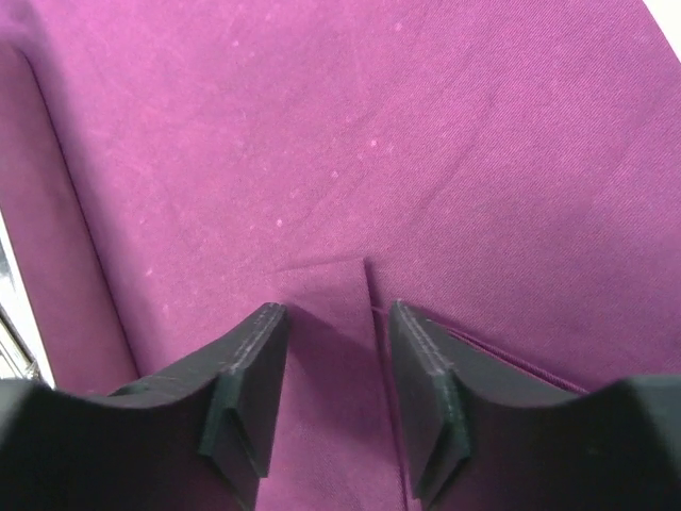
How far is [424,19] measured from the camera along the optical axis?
14.8 cm

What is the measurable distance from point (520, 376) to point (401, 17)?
13.4 centimetres

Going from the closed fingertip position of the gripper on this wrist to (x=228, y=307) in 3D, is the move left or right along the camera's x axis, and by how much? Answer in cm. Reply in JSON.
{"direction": "left", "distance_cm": 4.0}

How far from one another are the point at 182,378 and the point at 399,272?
9.2 cm

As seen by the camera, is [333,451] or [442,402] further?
[333,451]

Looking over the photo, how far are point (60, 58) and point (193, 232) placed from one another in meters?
0.119

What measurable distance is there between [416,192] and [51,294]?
0.494ft

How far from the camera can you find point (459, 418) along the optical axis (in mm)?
69

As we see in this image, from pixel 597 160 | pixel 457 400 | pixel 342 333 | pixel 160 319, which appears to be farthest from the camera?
pixel 160 319

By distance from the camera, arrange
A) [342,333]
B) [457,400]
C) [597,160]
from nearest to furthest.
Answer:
[457,400]
[597,160]
[342,333]

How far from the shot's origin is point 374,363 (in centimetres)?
15.6

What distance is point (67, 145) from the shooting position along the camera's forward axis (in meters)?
0.202

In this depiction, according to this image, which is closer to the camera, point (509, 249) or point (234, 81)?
point (509, 249)

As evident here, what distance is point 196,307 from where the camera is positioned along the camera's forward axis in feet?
0.588

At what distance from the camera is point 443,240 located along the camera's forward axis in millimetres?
148

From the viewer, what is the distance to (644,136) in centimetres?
12.8

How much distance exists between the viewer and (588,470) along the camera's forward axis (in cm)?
3.9

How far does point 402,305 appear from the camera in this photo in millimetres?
136

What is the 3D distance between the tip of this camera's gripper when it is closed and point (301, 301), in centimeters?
1.8

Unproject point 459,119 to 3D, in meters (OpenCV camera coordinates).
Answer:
(0.045, -0.051, 0.145)

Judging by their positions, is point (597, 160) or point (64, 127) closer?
point (597, 160)

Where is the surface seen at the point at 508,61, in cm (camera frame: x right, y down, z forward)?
(6.1, -7.0, 14.0)

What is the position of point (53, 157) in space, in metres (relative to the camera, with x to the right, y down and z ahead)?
(-0.136, -0.053, 0.201)

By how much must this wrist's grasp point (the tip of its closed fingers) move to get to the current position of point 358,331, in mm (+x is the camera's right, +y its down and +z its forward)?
(13, 7, 8)

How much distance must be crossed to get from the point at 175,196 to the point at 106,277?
52 millimetres

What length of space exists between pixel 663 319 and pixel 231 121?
171mm

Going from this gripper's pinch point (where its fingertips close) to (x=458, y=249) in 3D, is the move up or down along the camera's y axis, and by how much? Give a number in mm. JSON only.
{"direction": "up", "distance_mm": 24}
